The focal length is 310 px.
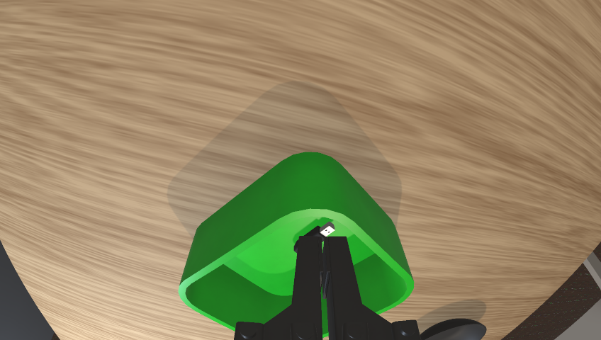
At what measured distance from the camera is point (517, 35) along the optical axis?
19.2 centimetres

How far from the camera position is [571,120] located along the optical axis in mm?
232

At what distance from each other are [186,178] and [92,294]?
0.995ft

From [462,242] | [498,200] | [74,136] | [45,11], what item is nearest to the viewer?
[45,11]

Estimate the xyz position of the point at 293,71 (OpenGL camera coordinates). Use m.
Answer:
(-0.005, 0.070, -0.213)

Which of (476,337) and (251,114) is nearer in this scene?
(251,114)

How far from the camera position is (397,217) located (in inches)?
11.47

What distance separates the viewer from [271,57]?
20.7 cm

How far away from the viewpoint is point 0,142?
231 millimetres

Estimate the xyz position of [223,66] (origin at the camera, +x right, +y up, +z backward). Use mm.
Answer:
(-55, 73, -210)

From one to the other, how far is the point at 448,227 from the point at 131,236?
341 mm

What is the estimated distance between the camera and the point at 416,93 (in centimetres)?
22.3

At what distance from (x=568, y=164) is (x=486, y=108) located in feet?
0.511

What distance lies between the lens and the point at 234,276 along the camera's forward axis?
1.057ft

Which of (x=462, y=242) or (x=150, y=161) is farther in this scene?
(x=462, y=242)

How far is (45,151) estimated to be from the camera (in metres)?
0.240

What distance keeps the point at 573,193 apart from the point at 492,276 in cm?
16.1
